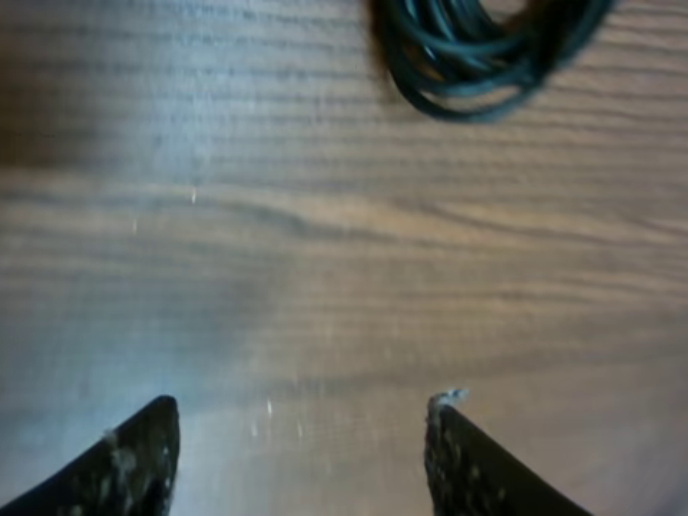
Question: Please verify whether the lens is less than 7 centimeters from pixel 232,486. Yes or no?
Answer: No.

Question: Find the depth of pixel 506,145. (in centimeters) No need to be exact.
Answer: 19 centimeters.

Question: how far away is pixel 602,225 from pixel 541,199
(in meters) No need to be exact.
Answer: 0.05 meters.

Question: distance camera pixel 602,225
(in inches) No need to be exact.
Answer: 9 inches.

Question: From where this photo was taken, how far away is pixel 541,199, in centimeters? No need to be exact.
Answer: 21 centimeters.

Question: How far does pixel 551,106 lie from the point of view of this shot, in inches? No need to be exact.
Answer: 8 inches.

